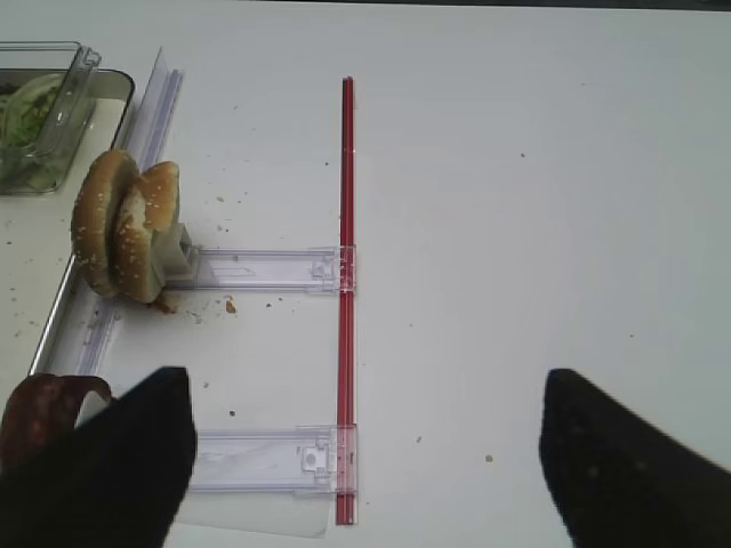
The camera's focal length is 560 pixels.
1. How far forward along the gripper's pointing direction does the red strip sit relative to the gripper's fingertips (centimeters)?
21.9
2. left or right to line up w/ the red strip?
left
